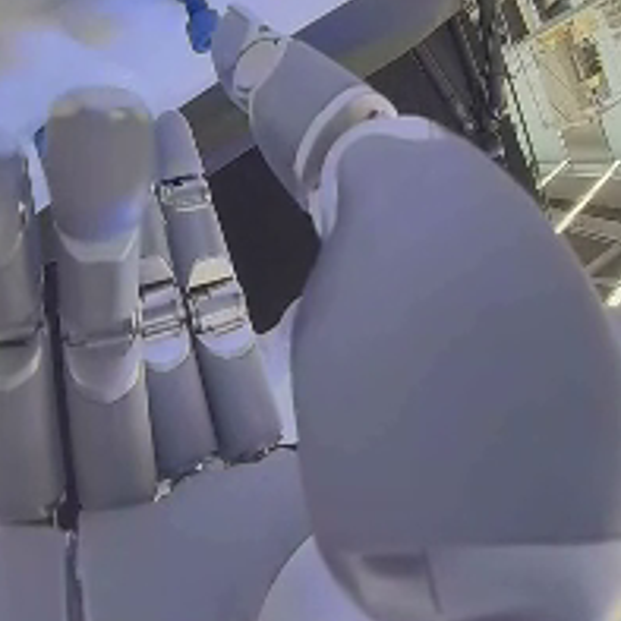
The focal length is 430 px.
dist the small blue peg at 197,17 to the spot at pixel 140,4, in metres? ~0.024 m
What's the camera's distance to the spot at pixel 269,209, in metres? ~0.711 m
distance from camera to the spot at pixel 23,124, in metres? ~0.153 m
Estimate depth: the small blue peg at 197,17. Measure in metres. ~0.129 m
I want to know how far the spot at pixel 546,26 is from the camera. Measure in metres. ~2.483 m
Please compute the straight-line distance between the spot at pixel 23,124 and the spot at pixel 546,26. Measure in metres. ~3.339 m
Give me the depth of the spot at pixel 493,39. Measure in metres. ~0.560 m
